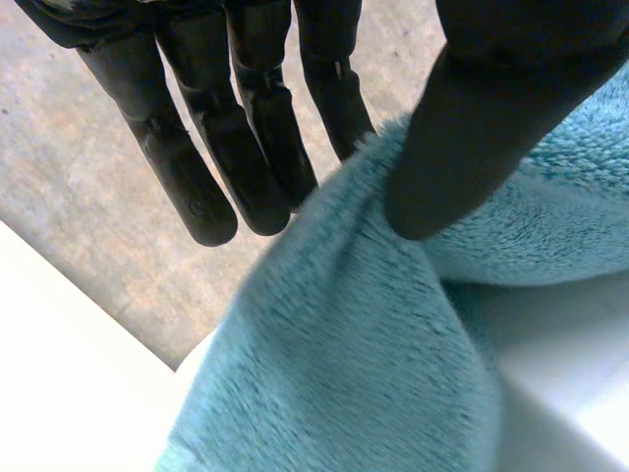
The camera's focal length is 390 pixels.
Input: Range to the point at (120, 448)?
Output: 452 mm
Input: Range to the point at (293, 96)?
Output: 645 mm
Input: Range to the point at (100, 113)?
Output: 595 mm
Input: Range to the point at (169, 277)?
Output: 658 mm
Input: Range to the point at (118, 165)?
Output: 612 mm
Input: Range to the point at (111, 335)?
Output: 603 mm
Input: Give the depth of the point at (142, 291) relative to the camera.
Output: 653 mm
